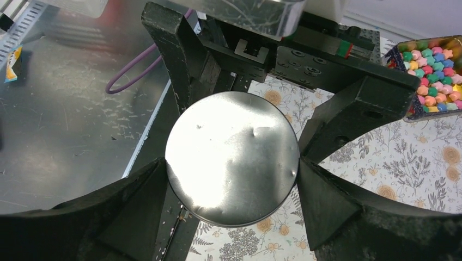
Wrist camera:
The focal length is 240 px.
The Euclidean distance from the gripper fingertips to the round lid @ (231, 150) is 0.4 inches.
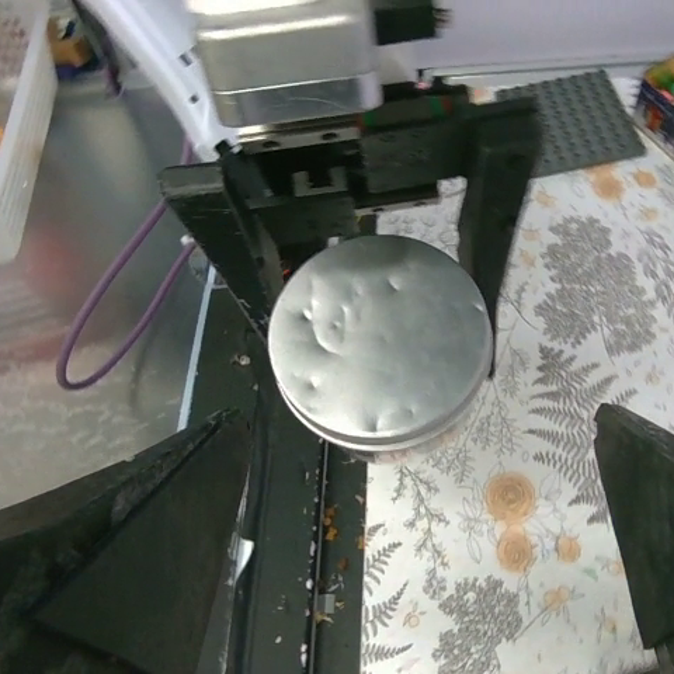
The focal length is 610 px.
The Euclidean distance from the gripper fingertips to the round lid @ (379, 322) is 3.3 inches.
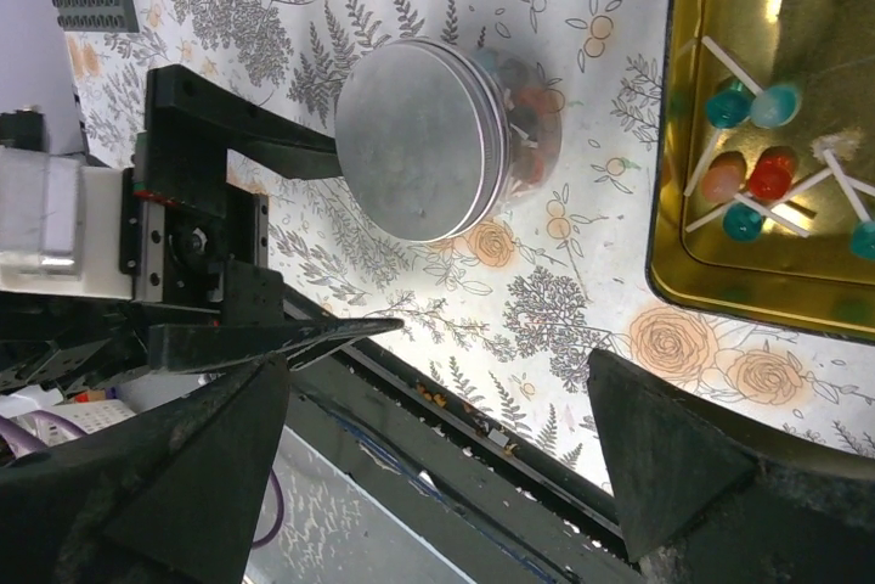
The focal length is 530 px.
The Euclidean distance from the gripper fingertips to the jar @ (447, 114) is 4.1 inches.
